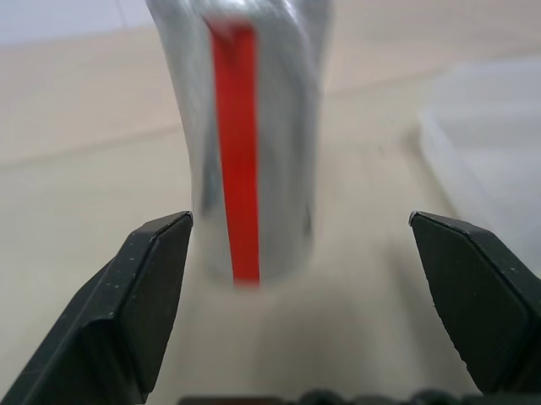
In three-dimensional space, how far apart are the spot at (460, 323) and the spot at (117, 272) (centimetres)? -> It's about 7.6 cm.
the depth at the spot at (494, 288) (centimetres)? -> It's 6.6 cm away.
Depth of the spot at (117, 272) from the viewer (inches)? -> Estimated at 2.6 in.
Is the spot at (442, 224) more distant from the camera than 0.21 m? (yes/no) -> no
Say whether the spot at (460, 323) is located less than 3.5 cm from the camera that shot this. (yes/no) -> no
